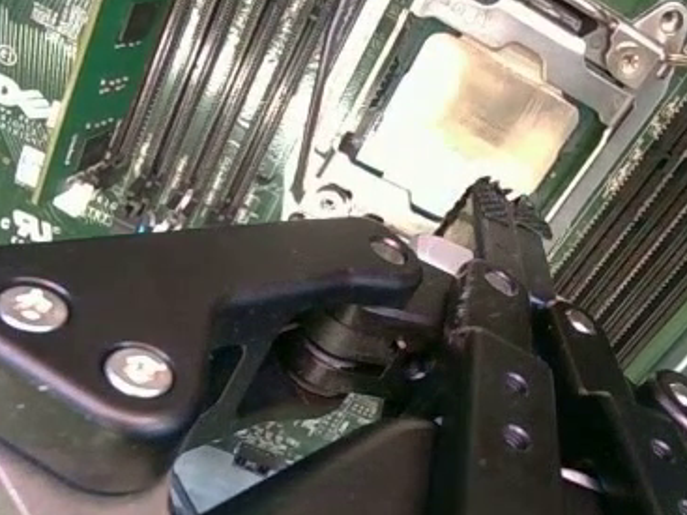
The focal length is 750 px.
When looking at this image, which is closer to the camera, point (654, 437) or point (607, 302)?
point (654, 437)

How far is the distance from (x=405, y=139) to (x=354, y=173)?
0.054 feet

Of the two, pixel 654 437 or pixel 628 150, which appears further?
pixel 628 150

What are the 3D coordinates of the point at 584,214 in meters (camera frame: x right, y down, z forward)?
(0.066, -0.012, 0.197)

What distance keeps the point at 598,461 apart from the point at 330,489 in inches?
1.54

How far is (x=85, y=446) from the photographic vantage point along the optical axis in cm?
6.8

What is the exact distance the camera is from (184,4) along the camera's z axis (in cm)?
18.0

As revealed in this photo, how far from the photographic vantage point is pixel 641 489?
0.080m

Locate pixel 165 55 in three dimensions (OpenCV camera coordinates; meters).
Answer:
(-0.042, -0.049, 0.187)

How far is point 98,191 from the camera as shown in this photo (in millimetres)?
200

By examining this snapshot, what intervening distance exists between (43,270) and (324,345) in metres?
0.041

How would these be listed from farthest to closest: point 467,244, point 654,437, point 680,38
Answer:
point 680,38 → point 467,244 → point 654,437

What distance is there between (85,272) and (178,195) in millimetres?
126

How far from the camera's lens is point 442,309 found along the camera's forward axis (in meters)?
0.117

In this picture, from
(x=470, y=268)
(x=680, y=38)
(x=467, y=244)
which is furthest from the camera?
(x=680, y=38)

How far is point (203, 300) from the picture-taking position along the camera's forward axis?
0.085 meters

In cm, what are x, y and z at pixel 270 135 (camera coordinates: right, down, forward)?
(-1.8, -3.1, 19.7)

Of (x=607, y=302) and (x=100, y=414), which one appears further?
(x=607, y=302)

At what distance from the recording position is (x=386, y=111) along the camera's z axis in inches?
7.25

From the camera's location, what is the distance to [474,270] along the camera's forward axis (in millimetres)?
121

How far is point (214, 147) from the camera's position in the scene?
200 millimetres

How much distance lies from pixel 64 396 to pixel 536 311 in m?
0.083

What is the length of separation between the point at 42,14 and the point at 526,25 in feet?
0.382
